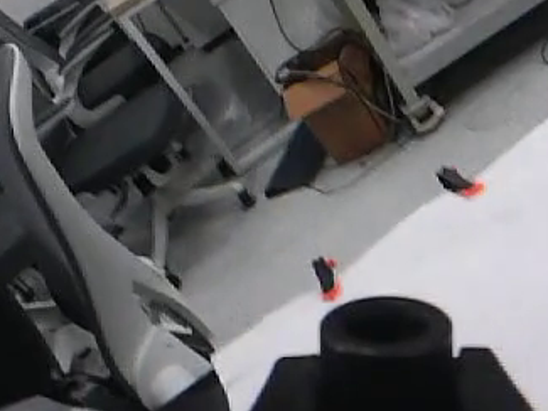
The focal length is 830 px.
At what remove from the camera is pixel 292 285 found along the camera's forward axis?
243.4 centimetres

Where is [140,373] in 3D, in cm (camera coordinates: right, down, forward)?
(-18.5, 23.7, 122.6)

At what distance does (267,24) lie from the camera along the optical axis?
2.83 m

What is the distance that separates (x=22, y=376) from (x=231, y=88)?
91.07 inches

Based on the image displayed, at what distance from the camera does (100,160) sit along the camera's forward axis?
111.51 inches

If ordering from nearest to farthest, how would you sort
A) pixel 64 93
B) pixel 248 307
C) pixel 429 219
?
1. pixel 429 219
2. pixel 248 307
3. pixel 64 93

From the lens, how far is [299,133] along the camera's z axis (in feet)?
10.61

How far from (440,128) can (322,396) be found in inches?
101.84

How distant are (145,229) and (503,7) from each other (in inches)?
59.03

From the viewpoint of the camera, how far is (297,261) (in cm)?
251.8

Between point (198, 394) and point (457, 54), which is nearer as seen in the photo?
point (198, 394)

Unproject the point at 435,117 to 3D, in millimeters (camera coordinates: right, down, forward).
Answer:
(521, -286, 2633)

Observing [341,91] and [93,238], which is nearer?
[93,238]

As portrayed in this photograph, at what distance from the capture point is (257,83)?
3.52m

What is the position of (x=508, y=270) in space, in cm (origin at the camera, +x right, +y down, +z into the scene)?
(17.8, 5.0, 62.0)

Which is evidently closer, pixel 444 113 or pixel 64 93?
pixel 444 113

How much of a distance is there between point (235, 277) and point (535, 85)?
1.12m

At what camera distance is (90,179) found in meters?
2.79

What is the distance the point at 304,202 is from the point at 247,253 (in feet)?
0.83

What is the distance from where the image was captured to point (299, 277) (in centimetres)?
244.1

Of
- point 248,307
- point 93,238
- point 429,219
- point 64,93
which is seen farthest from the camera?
point 64,93

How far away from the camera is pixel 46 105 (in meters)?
3.15

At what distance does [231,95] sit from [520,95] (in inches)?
56.03
